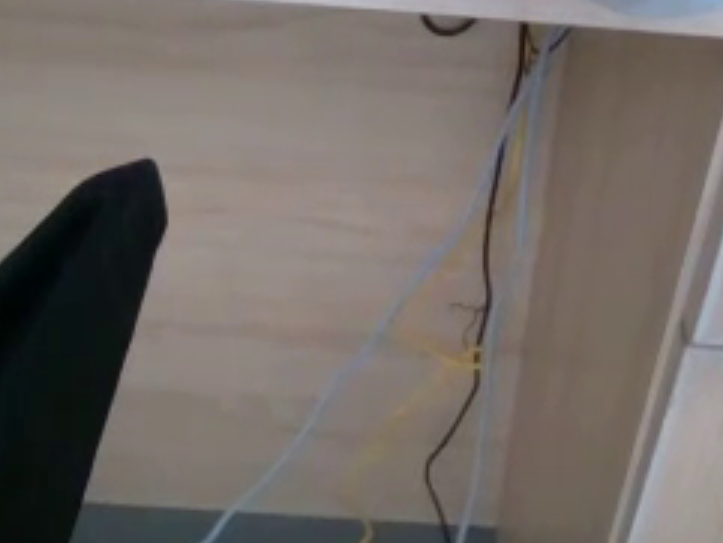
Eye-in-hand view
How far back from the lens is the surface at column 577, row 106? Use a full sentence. Along the camera's viewing axis, the surface at column 577, row 106 is 682 mm out.
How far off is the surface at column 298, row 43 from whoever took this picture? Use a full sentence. The surface at column 298, row 43 lies at roughly 818 mm from the camera.
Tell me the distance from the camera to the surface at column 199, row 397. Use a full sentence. Measured from the camera, the surface at column 199, row 397 is 1132 mm away.
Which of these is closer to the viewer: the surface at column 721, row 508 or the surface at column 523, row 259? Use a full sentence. Of the surface at column 721, row 508 and the surface at column 523, row 259, the lower depth value goes to the surface at column 721, row 508.
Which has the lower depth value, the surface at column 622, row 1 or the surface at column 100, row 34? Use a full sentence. For the surface at column 622, row 1 versus the surface at column 100, row 34, closer to the camera is the surface at column 622, row 1.
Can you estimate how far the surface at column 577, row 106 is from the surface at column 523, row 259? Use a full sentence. The segment joining the surface at column 523, row 259 and the surface at column 577, row 106 has a length of 250 mm.
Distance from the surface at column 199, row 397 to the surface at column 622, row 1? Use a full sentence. The segment joining the surface at column 622, row 1 and the surface at column 199, row 397 has a length of 959 mm.
